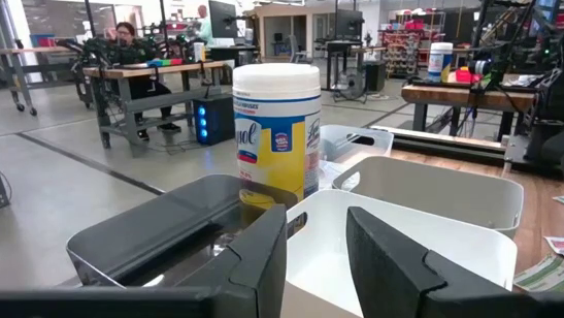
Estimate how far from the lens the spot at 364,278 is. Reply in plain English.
I'd estimate 8.6 cm.
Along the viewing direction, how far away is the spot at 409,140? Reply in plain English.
Roughly 81.1 cm from the viewpoint.
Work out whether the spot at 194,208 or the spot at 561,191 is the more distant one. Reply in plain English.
The spot at 561,191 is further.
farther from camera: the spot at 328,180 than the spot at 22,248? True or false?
False
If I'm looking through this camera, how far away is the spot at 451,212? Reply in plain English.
44.5 cm from the camera.
